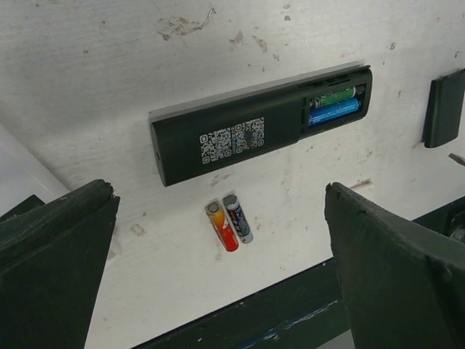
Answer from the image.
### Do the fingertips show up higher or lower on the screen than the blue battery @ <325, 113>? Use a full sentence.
In the picture, the fingertips appear lower than the blue battery @ <325, 113>.

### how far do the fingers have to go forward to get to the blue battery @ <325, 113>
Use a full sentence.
The axial distance from the jaws to the blue battery @ <325, 113> is 8.9 centimetres.

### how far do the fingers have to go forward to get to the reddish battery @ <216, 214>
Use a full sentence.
The axial distance from the jaws to the reddish battery @ <216, 214> is 3.7 centimetres.

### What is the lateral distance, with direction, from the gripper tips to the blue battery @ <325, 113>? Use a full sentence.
The left/right displacement of the blue battery @ <325, 113> relative to the tool tip is 6.5 centimetres to the right.

